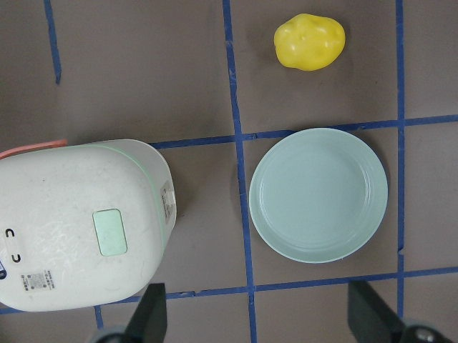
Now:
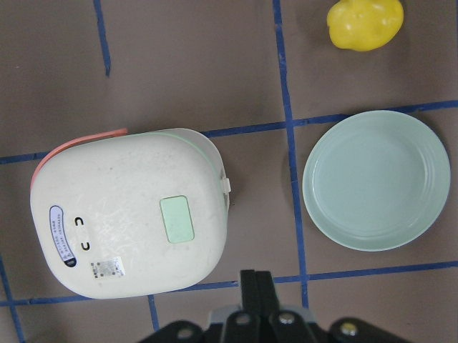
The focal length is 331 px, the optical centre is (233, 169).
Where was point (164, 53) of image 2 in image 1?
[115, 64]
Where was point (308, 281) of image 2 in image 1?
[255, 292]
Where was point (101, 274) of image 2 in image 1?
[32, 287]
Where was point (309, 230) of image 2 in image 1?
[256, 241]
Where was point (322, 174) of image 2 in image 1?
[268, 187]
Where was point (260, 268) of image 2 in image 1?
[207, 279]
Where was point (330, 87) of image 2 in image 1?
[278, 104]
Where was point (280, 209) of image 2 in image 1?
[228, 220]
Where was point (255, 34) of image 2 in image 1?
[206, 49]
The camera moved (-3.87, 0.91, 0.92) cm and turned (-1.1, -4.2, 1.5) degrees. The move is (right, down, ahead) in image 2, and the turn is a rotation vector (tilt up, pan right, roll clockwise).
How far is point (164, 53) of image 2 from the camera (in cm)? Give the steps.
Match in image 1: (115, 64)
Lens distortion: small
Corrected for the turn = (115, 64) rotated by (1.1, 4.2, -1.5) degrees = (138, 62)
Parallax in x = 138 - 164 = -26 px
Pixels from centre = 138 - 233 = -95 px
Depth = (focal length * move right - pixels from centre * move ahead) / parallax = (331 * (-3.87) - (-95) * 0.92) / (-26) = (-1280.97 - (-87.4)) / (-26) = -1193.57 / (-26) = 45.9 cm
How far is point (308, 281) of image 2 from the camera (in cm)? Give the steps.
Match in image 1: (255, 292)
Lens distortion: small
Corrected for the turn = (255, 292) rotated by (1.1, 4.2, -1.5) degrees = (282, 285)
Parallax in x = 282 - 308 = -26 px
Pixels from centre = 282 - 233 = 49 px
Depth = (focal length * move right - pixels from centre * move ahead) / parallax = (331 * (-3.87) - 49 * 0.92) / (-26) = (-1280.97 - 45.08) / (-26) = -1326.05 / (-26) = 51.0 cm
